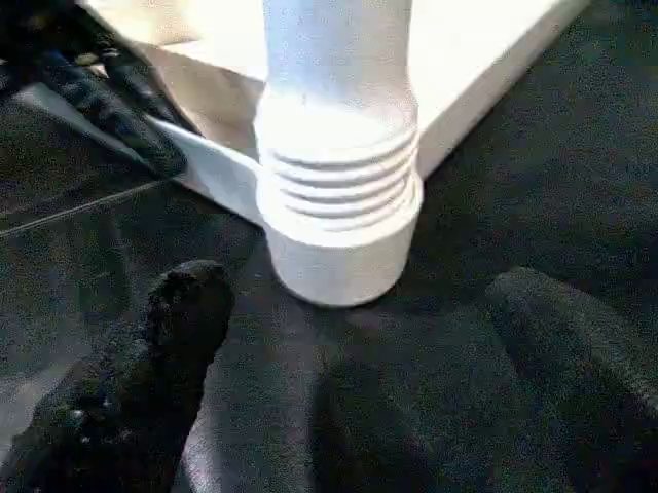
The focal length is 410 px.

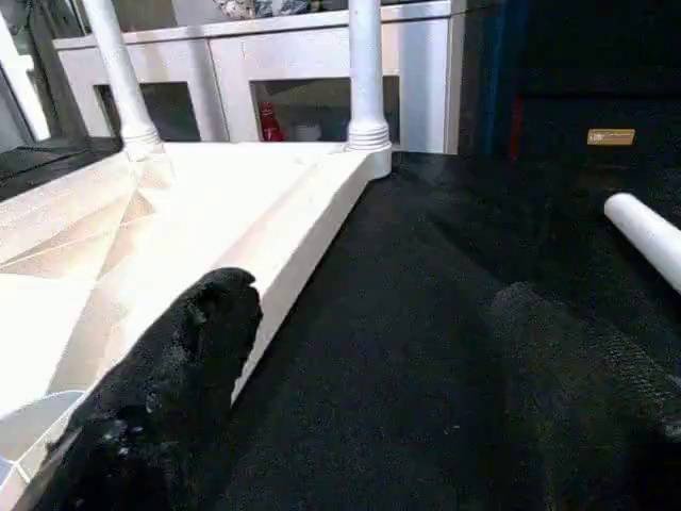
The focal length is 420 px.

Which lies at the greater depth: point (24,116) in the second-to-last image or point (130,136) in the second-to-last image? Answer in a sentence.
Point (24,116) in the second-to-last image is farther.
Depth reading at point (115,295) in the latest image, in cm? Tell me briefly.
Around 31 centimeters.
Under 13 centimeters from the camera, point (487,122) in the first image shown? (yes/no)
No.
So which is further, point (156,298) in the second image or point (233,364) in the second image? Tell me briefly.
Point (156,298) in the second image, by depth.
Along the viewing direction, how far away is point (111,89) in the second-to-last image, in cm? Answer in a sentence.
I'd say 19 centimeters.
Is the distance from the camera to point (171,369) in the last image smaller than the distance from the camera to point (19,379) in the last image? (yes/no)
Yes.
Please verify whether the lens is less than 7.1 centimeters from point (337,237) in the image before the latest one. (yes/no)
No.
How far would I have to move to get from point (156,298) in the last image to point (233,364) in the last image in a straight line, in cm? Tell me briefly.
roughly 25 centimeters
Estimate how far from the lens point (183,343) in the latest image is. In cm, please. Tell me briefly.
Approximately 6 centimeters.
